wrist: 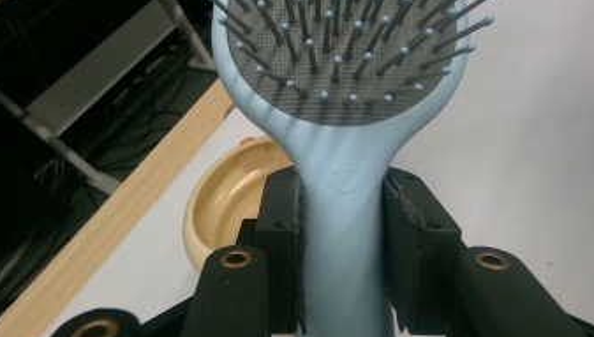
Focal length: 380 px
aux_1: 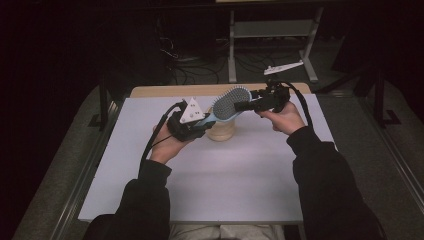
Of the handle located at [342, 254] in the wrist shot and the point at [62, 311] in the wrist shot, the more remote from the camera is the point at [62, 311] in the wrist shot.
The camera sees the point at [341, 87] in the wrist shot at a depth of 0.080 meters.
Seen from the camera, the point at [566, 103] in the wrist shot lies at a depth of 0.295 meters.
